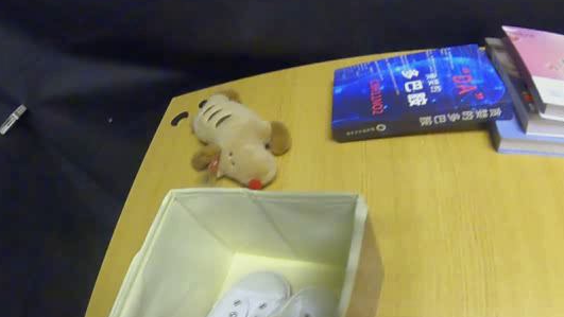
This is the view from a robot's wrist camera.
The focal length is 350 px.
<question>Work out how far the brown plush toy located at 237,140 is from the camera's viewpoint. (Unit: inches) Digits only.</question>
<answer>21.0</answer>
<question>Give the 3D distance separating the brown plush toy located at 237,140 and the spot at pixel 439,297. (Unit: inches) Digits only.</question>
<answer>14.8</answer>
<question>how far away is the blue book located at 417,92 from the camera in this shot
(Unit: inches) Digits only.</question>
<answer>19.3</answer>
